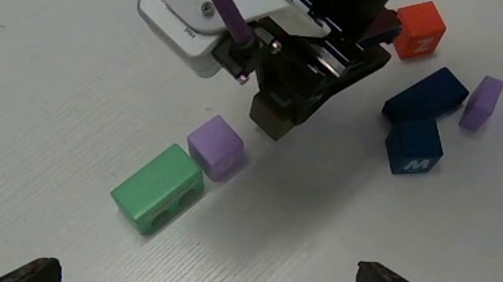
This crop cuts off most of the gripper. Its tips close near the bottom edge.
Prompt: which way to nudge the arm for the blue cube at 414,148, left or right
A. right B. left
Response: A

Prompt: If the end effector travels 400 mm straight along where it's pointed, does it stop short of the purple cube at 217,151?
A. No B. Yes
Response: A

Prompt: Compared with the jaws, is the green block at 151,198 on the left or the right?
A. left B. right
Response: A

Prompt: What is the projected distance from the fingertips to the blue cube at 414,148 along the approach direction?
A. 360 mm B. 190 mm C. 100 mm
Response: B

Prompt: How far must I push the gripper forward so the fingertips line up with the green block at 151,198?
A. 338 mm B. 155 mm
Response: B

